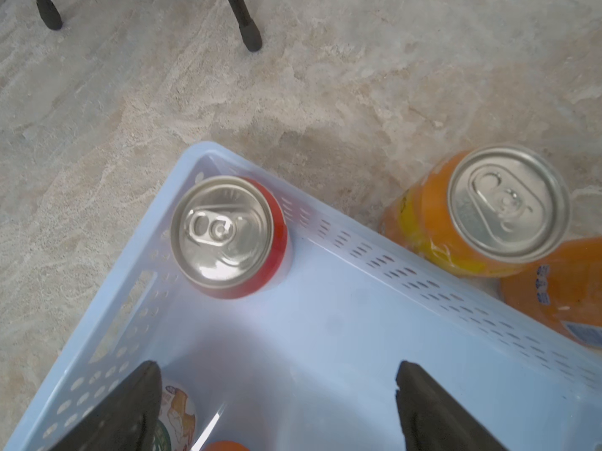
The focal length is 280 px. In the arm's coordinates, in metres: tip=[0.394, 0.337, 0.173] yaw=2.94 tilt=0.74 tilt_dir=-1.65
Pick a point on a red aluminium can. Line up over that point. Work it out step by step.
Red aluminium can: at (232, 249)
Spot straight below the gripper: (298, 328)
Error right in the image ≈ -0.029 m
Error up in the image ≈ 0.045 m
Image right, in the arm's axes = (cos(yaw), sin(yaw)) = (cos(2.94), sin(2.94)) = (-0.980, 0.200)
Image up, in the arm's axes = (-sin(yaw), cos(yaw)) = (-0.200, -0.980)
Move = error right × image right + error up × image up = -0.029 × (-0.980, 0.200) + 0.045 × (-0.200, -0.980) = (0.019, -0.050) m
Target = tip + move = (0.394, 0.337) + (0.019, -0.050) = (0.413, 0.287) m
Distance to move = √(0.019² + (-0.050)²) = 0.053 m
Lined up before the move (within 0.02 m)? 0.053 ≥ 0.02, so no
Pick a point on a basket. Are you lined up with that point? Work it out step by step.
Basket: at (283, 360)
Spot straight below the gripper: (298, 328)
Error right in the image ≈ -0.013 m
Error up in the image ≈ -0.023 m
Image right, in the arm's axes = (cos(yaw), sin(yaw)) = (cos(2.94), sin(2.94)) = (-0.980, 0.200)
Image up, in the arm's axes = (-sin(yaw), cos(yaw)) = (-0.200, -0.980)
Move = error right × image right + error up × image up = -0.013 × (-0.980, 0.200) + (-0.023) × (-0.200, -0.980) = (0.017, 0.020) m
Target = tip + move = (0.394, 0.337) + (0.017, 0.020) = (0.411, 0.357) m
Distance to move = √(0.017² + 0.020²) = 0.026 m
Lined up (within 0.02 m)? 0.026 ≥ 0.02, so no
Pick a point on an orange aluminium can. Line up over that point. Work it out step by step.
Orange aluminium can: at (482, 217)
Spot straight below the gripper: (298, 328)
Error right in the image ≈ 0.094 m
Error up in the image ≈ 0.059 m
Image right, in the arm's axes = (cos(yaw), sin(yaw)) = (cos(2.94), sin(2.94)) = (-0.980, 0.200)
Image up, in the arm's axes = (-sin(yaw), cos(yaw)) = (-0.200, -0.980)
Move = error right × image right + error up × image up = 0.094 × (-0.980, 0.200) + 0.059 × (-0.200, -0.980) = (-0.104, -0.039) m
Target = tip + move = (0.394, 0.337) + (-0.104, -0.039) = (0.290, 0.298) m
Distance to move = √((-0.104)² + (-0.039)²) = 0.111 m
Lined up before the move (within 0.02 m)? 0.111 ≥ 0.02, so no
